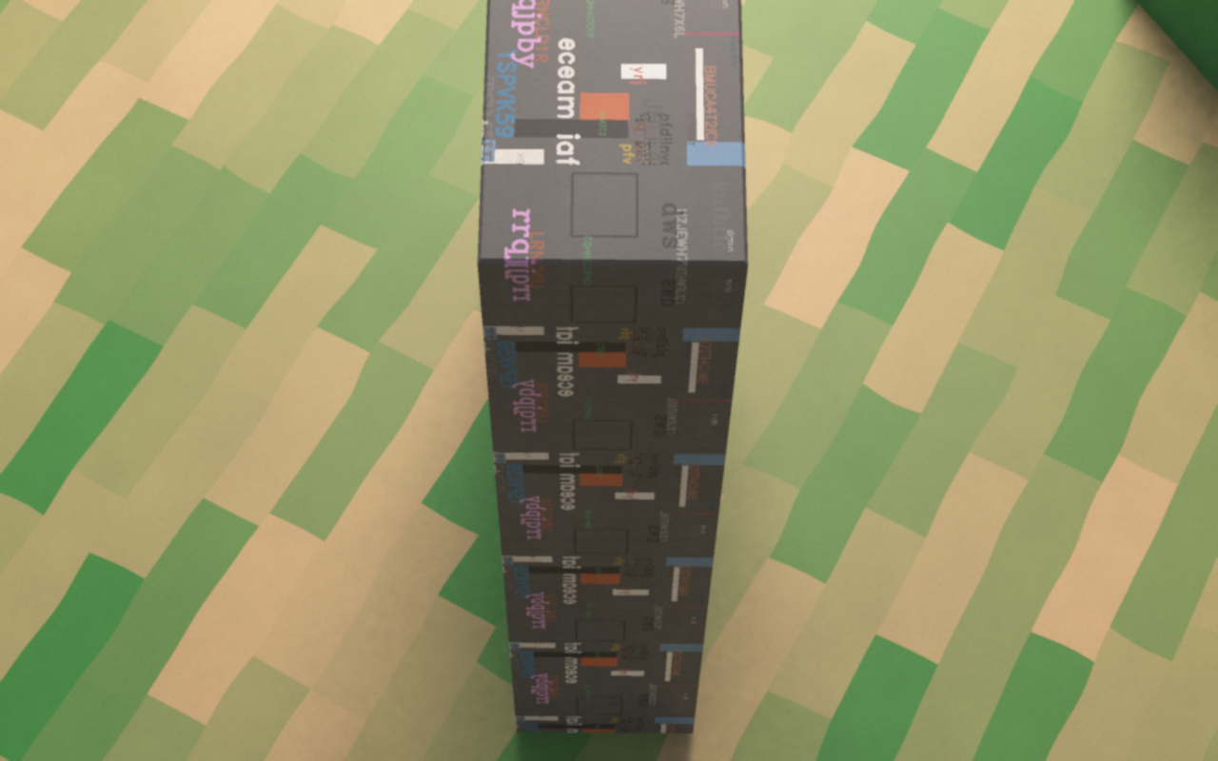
Say which is more distant from the camera: the surface at (518, 559) or the box located at (610, 342). surface at (518, 559)
How far away from the viewer does the surface at (547, 37) sit in centimetres? Roughly is fine. 50
Please give distance of the surface at (810, 359) from the surface at (518, 559). Use centimetres. Roughly is fine. 21
Next: the surface at (810, 359) or the surface at (735, 260), which is closer to the camera? surface at (735, 260)
Which sits closer to the camera, the surface at (487, 220) or the surface at (1037, 27), in this frame? surface at (487, 220)
What is the direct line distance between the surface at (735, 260) and the box located at (610, 342) in centimetres? Roughly is fine. 4
distance from the surface at (1037, 27) to the surface at (547, 37) in centimetres? Roughly is fine. 40
